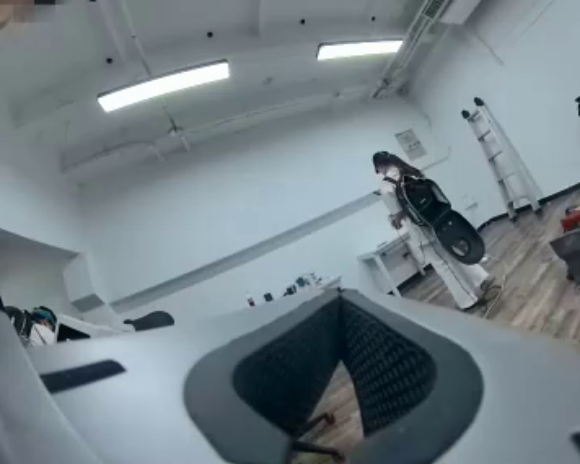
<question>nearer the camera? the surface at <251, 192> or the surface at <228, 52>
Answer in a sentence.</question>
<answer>The surface at <228, 52> is in front.</answer>
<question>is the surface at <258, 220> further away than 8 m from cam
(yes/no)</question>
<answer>no</answer>
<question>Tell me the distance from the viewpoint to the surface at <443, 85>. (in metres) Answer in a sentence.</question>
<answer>I'd say 3.23 m.</answer>
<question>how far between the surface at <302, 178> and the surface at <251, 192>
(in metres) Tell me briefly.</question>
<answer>Estimated: 0.77 m.</answer>
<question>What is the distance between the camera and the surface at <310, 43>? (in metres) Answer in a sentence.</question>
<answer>It's 2.40 m away.</answer>
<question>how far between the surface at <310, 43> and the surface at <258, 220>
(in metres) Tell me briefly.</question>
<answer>Looks like 2.41 m.</answer>
